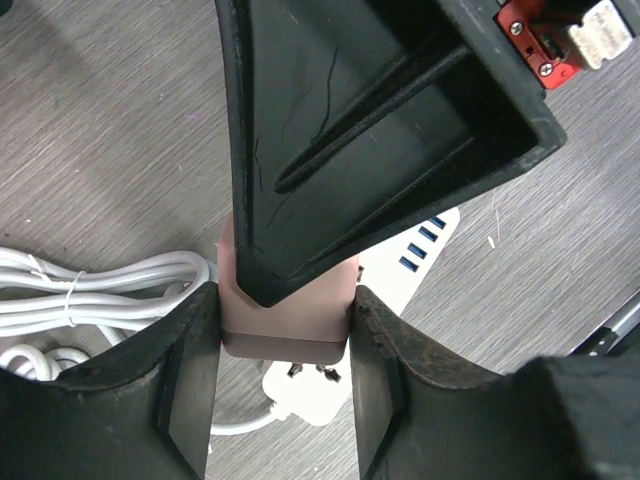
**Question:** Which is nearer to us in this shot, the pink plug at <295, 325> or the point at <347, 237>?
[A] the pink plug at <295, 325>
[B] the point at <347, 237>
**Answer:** B

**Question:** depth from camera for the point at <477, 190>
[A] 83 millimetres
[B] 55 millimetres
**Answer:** A

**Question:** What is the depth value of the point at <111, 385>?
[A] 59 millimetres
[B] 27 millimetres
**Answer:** A

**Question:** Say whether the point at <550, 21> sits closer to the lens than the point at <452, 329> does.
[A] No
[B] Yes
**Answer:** B

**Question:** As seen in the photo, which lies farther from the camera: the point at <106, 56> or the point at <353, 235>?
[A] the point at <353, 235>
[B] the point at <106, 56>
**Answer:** B

